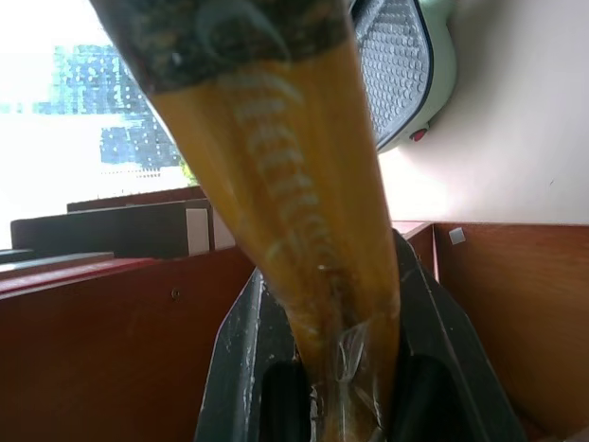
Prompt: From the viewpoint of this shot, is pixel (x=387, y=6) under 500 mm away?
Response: yes

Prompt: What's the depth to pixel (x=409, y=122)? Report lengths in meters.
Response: 0.371 m

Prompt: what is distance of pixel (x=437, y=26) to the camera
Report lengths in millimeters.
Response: 328 mm

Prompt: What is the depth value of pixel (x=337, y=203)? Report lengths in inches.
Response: 2.4 in

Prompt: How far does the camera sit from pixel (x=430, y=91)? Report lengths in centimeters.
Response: 33.8 cm

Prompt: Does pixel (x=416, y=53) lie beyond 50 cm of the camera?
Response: no

